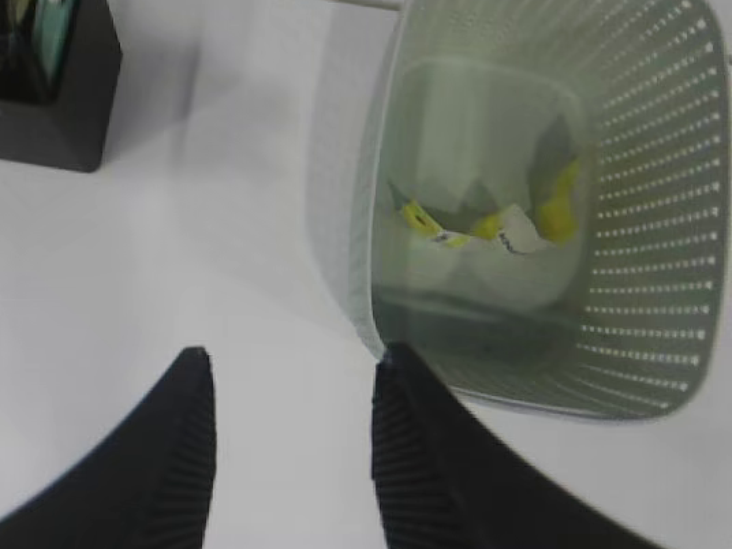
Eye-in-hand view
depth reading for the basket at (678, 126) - 325 mm
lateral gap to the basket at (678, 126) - right 190 mm
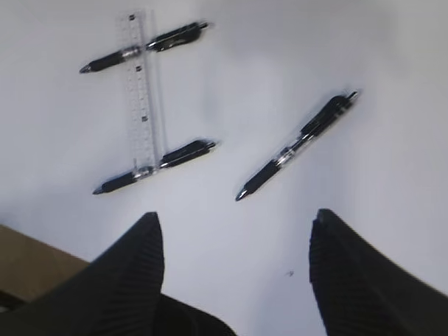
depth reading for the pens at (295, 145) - 324 mm
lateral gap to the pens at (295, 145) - right 59 mm
